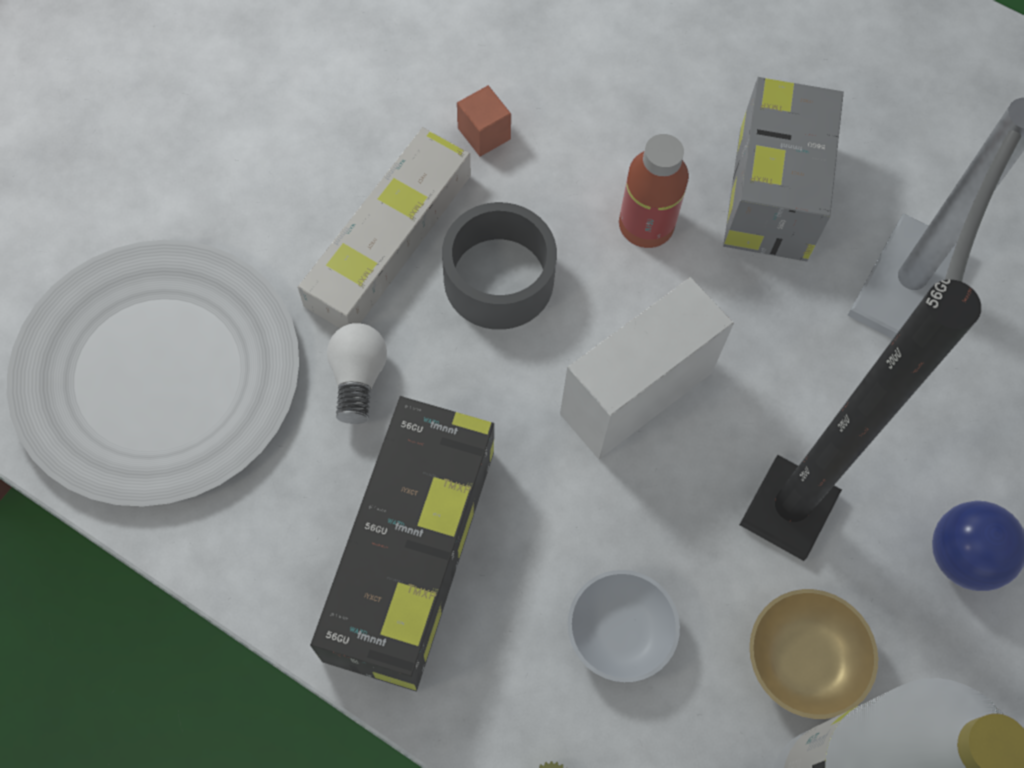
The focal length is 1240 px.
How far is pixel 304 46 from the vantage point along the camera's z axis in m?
1.114

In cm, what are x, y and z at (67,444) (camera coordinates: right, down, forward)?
(-34.4, 4.7, 95.5)

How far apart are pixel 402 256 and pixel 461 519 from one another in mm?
250

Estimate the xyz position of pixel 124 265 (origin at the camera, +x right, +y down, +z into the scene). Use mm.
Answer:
(-317, -97, 1012)

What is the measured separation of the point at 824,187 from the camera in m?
0.980

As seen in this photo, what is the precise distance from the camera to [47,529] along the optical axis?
1803mm

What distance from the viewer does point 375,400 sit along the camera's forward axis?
3.235 ft

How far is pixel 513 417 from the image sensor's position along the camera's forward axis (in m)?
0.983

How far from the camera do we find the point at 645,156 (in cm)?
94.9

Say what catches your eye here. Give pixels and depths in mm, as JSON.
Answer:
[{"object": "bulb", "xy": [355, 369], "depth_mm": 953}, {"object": "box", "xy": [405, 544], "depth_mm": 871}]

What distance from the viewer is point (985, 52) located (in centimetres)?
112.7

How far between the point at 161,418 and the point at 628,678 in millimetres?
413

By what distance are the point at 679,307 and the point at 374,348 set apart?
0.776 ft

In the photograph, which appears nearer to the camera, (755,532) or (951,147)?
(755,532)

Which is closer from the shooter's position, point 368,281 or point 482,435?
point 482,435

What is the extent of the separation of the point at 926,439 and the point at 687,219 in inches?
10.53

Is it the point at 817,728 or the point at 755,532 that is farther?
the point at 755,532

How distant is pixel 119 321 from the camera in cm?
100.3
